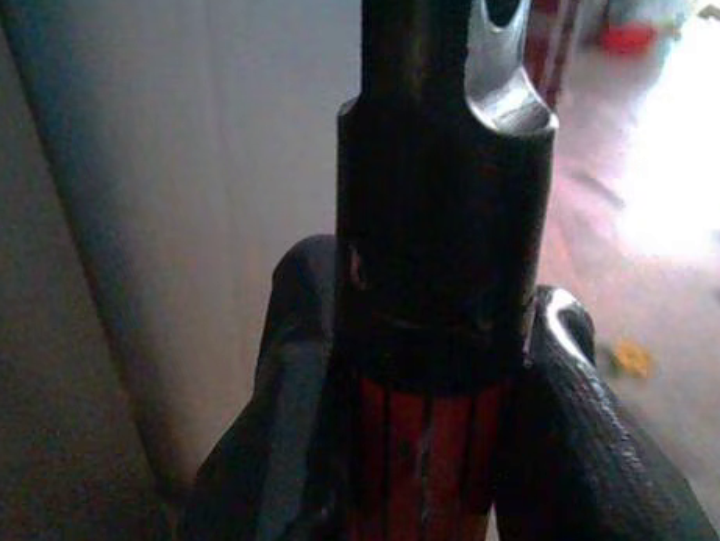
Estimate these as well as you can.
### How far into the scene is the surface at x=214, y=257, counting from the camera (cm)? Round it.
58 cm

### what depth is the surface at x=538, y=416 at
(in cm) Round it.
7 cm

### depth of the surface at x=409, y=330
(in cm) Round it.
7 cm

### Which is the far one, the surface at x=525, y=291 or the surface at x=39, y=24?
the surface at x=39, y=24

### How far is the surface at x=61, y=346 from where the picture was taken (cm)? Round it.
51 cm

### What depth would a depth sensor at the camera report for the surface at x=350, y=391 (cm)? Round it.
7 cm

